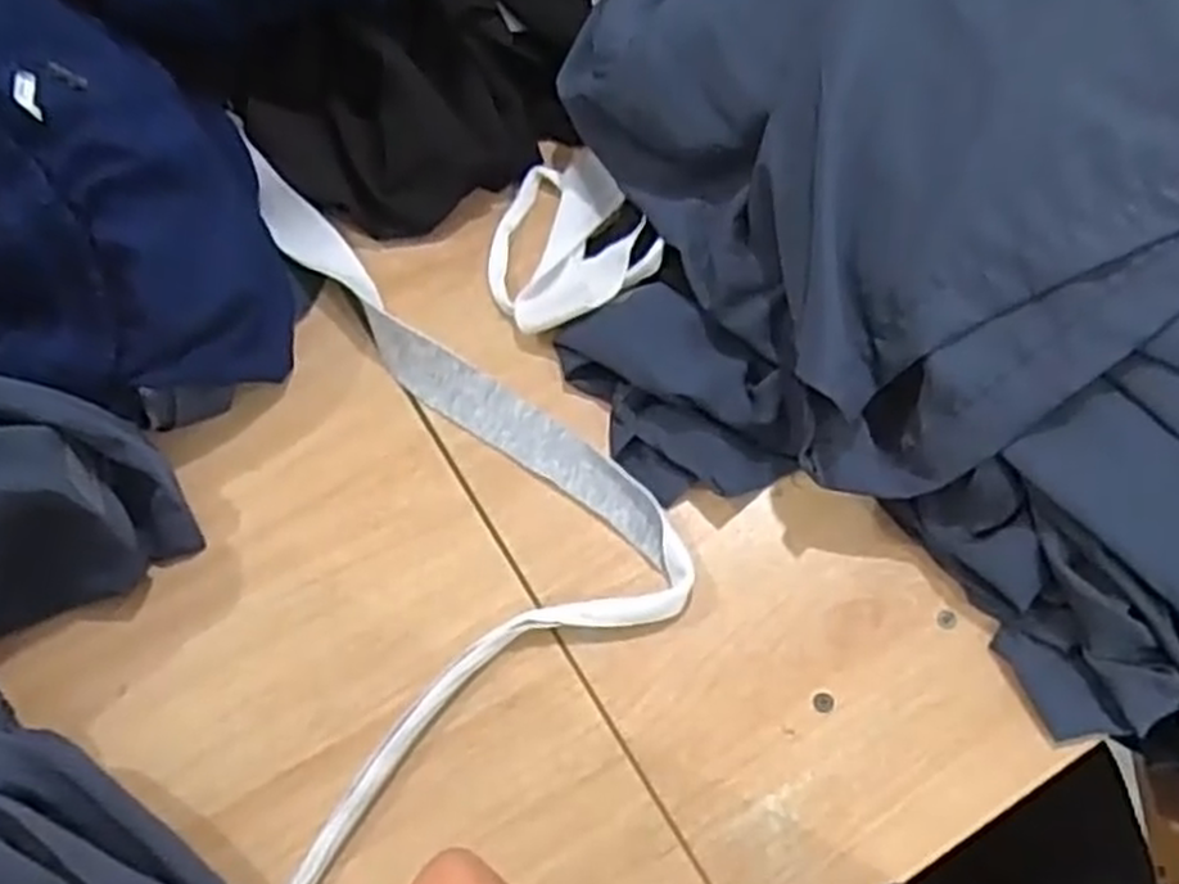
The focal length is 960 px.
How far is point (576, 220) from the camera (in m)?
0.50
